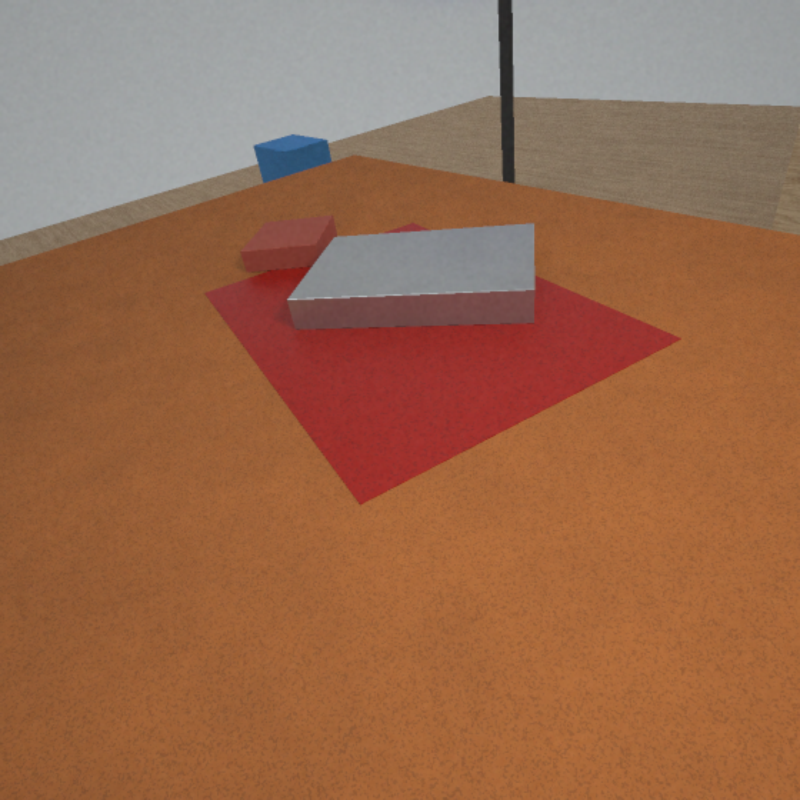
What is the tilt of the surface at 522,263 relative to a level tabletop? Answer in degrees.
around 0 degrees
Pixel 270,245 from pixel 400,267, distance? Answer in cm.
around 23.6 centimetres
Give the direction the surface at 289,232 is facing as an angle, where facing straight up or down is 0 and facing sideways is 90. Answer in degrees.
around 0 degrees
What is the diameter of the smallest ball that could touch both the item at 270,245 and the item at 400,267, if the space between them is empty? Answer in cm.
around 2.6 centimetres
